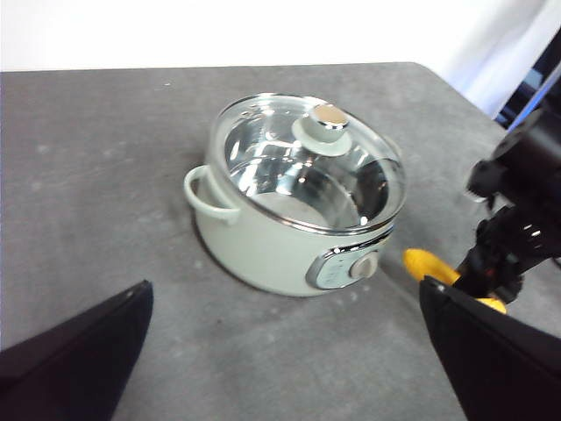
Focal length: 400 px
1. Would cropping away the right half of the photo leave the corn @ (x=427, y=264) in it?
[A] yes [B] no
B
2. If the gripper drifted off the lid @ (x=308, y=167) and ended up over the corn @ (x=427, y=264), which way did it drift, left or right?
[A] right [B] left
A
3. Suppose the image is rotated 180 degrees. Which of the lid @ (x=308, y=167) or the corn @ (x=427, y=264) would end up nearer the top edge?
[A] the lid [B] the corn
B
